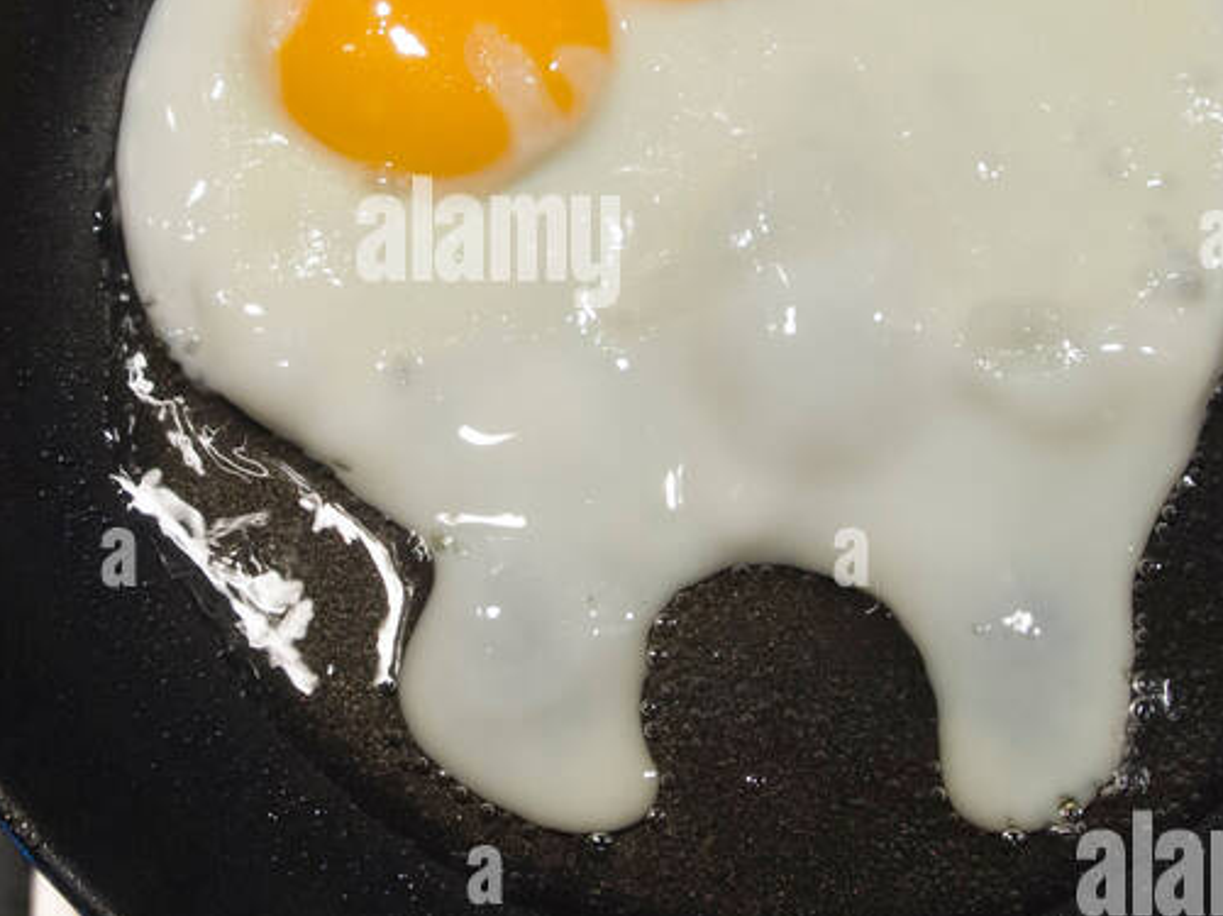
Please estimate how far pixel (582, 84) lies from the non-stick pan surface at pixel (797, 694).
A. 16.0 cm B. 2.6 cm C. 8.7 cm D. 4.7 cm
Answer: C
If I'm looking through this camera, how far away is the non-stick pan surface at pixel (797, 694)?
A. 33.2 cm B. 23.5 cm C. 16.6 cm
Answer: A
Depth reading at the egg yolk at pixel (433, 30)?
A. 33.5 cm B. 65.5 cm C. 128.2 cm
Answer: A
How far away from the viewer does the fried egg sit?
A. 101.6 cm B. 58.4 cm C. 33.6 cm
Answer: C
